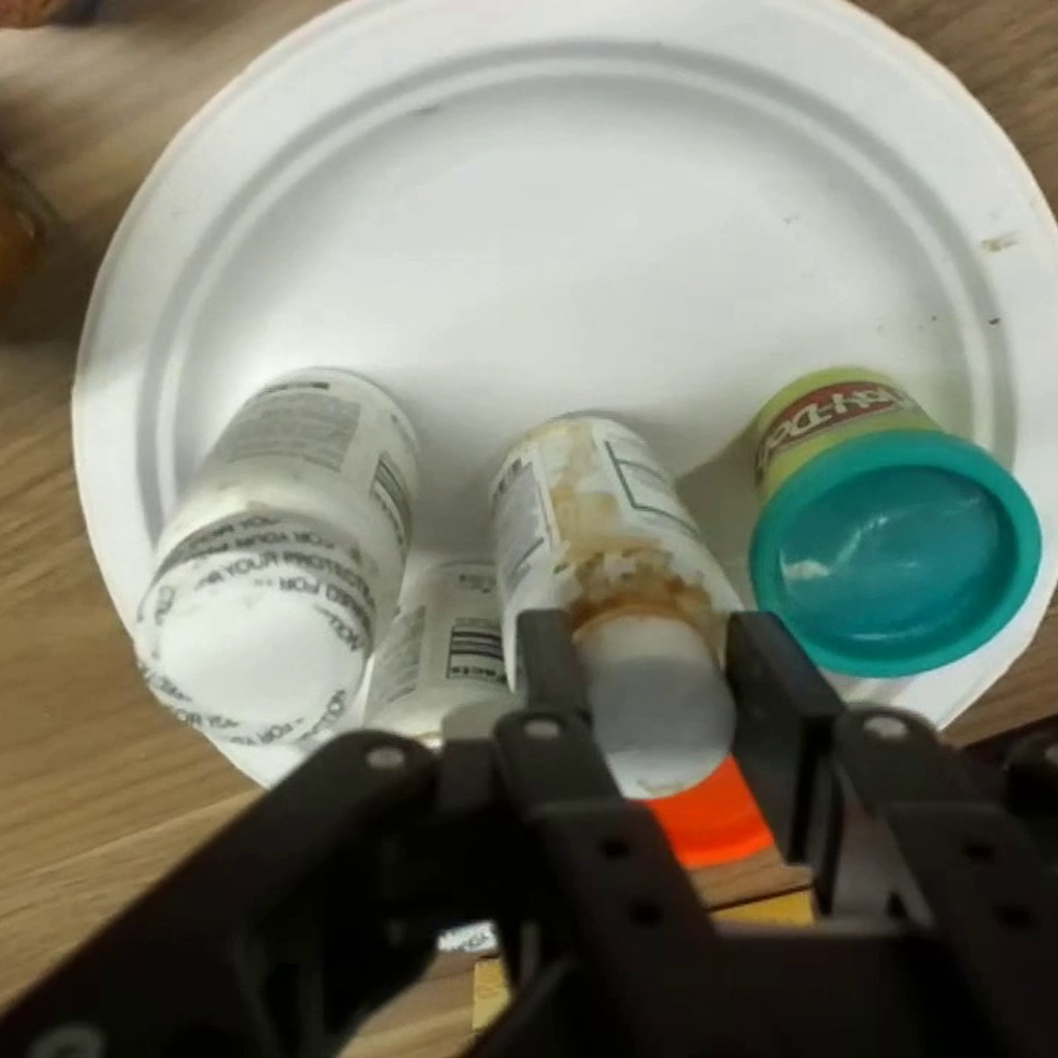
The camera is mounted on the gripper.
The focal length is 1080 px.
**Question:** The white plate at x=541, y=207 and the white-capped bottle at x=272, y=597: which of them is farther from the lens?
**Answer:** The white plate.

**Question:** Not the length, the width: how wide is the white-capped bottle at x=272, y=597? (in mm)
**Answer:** Roughly 43 mm.

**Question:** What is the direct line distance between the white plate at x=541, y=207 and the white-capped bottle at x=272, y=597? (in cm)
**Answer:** Roughly 10.2 cm.

